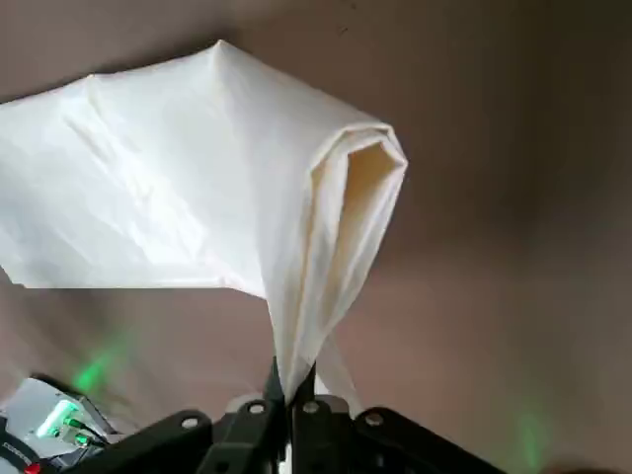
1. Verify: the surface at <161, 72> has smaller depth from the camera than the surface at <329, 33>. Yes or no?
no
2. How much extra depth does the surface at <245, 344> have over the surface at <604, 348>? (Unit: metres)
0.172 metres
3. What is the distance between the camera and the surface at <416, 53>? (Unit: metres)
0.245 metres
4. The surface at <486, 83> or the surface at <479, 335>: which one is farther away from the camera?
the surface at <479, 335>
